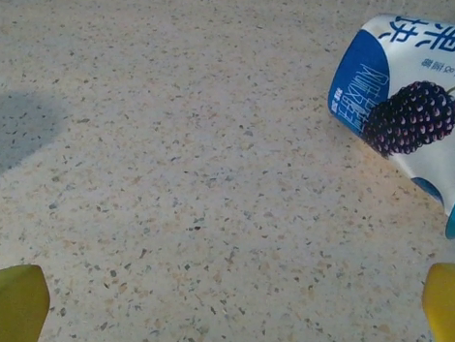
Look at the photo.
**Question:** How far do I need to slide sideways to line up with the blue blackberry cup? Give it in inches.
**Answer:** Right: 3.5 inches

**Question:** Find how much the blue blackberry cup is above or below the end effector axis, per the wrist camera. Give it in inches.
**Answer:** Up: 0.5 inches

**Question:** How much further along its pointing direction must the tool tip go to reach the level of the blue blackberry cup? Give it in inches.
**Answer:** About 3.2 inches

